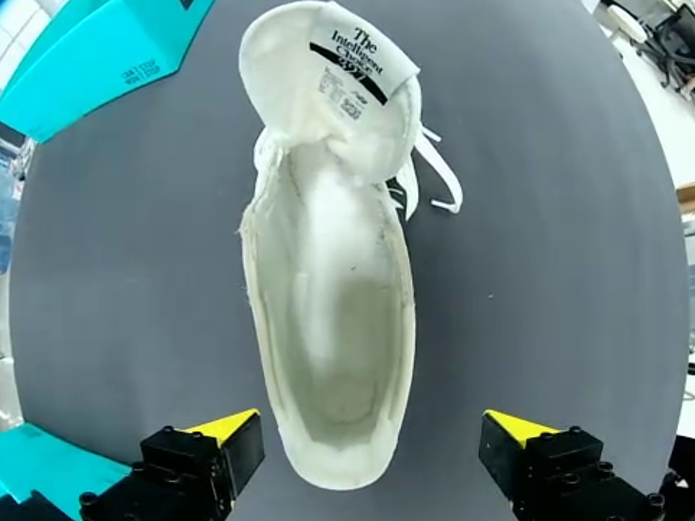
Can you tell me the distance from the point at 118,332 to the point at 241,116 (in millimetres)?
227

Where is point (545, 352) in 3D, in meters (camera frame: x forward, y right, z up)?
(0.209, 0.167, -0.074)

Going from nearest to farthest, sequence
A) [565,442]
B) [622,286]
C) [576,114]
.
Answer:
1. [565,442]
2. [622,286]
3. [576,114]

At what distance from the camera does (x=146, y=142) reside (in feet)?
0.82

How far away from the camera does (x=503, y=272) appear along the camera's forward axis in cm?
22.1

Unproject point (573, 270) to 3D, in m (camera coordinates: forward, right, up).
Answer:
(0.220, 0.201, -0.002)

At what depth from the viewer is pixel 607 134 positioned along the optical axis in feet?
0.80

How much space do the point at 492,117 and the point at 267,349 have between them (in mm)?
271

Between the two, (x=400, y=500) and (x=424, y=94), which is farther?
(x=424, y=94)

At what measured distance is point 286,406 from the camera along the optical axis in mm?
127

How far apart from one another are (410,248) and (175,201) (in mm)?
205

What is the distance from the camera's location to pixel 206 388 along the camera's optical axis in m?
0.21

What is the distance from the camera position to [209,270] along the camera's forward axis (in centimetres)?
22.7

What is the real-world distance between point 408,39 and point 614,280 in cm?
32.8

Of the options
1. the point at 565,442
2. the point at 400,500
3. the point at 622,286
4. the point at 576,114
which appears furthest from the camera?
the point at 576,114

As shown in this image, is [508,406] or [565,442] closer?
[565,442]

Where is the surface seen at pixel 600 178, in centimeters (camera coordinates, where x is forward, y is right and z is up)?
(23.4, 26.4, 10.0)

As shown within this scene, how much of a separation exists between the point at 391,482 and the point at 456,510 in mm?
73

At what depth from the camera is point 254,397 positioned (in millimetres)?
211

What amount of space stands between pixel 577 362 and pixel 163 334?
366 millimetres

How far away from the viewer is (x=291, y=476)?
0.20m

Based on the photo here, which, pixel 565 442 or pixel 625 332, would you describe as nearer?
pixel 565 442

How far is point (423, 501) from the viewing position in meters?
0.19
